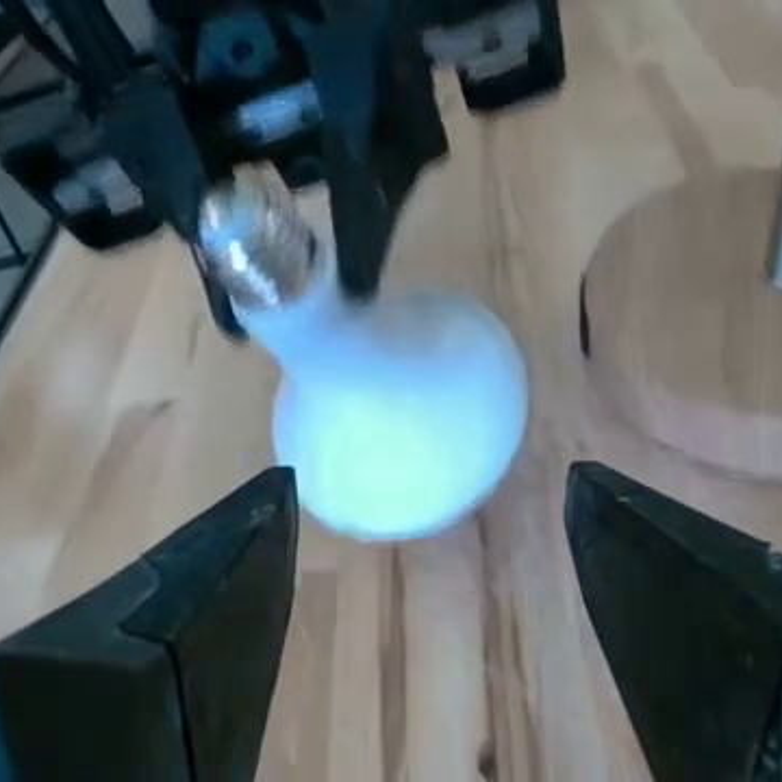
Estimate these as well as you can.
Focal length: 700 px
Input: How far ahead of the fingertips is the globe at pixel column 398, row 435, measured along the gripper's pointing direction, in metres? Just the number.
Output: 0.071
Input: Are you pointing at the globe at pixel column 398, row 435 closely enough that the miss is under 0.04 m?
Output: Yes.
